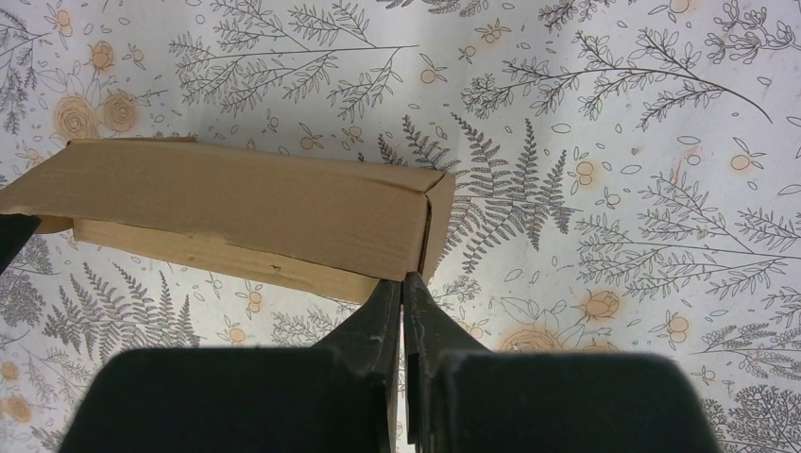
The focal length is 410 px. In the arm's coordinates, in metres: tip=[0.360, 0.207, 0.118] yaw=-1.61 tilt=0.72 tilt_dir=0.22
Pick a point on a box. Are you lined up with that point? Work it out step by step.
Box: pixel (315, 226)
Going straight down, the gripper lands at: (444, 227)
Gap right in the image ≈ -0.031 m
Gap up in the image ≈ 0.020 m
Image right, in the arm's axes = (cos(yaw), sin(yaw)) = (cos(-1.61), sin(-1.61)) = (-0.039, -0.999)
Image up, in the arm's axes = (-sin(yaw), cos(yaw)) = (0.999, -0.039)
Move = gap right × image right + gap up × image up = -0.031 × (-0.039, -0.999) + 0.020 × (0.999, -0.039) = (0.021, 0.030) m
New position = tip + move = (0.360, 0.207) + (0.021, 0.030) = (0.381, 0.237) m
Length of the move = √(0.021² + 0.030²) = 0.037 m
Lined up (within 0.02 m)? 0.037 ≥ 0.02, so no
